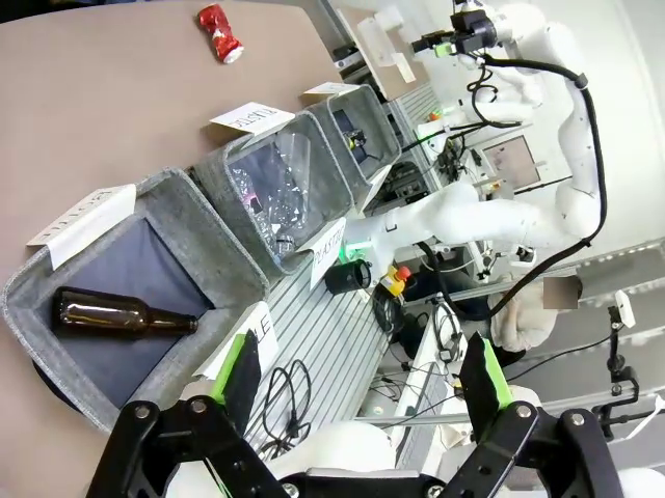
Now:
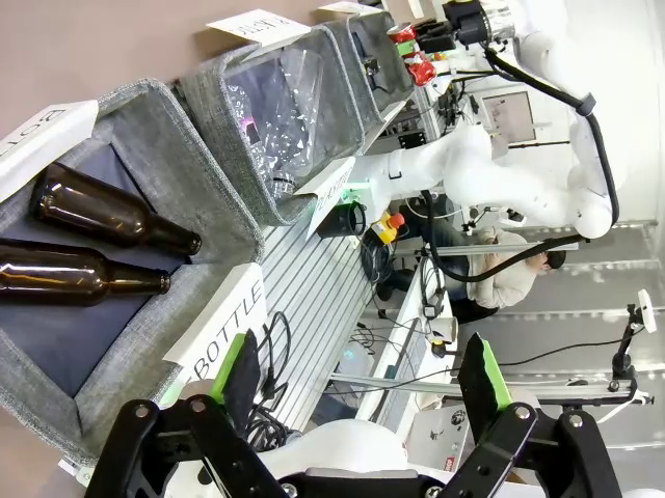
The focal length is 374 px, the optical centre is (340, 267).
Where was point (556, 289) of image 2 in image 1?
[581, 323]
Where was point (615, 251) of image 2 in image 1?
[636, 275]
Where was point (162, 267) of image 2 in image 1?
[191, 313]
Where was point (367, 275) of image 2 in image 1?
[381, 327]
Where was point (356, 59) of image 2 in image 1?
[340, 135]
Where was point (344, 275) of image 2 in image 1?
[358, 327]
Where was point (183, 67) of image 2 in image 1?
[195, 157]
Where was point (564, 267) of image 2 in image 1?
[587, 300]
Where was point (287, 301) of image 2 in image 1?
[305, 351]
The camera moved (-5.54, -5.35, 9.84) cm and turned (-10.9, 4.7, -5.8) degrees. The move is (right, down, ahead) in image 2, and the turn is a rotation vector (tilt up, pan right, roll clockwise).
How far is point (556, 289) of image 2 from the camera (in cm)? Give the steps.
Match in image 1: (581, 323)
Lens distortion: too large to triangulate
Estimated depth ≈ 303.5 cm
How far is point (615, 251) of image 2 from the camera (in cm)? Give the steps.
Match in image 1: (636, 275)
Lens distortion: too large to triangulate
Estimated depth ≈ 297.0 cm
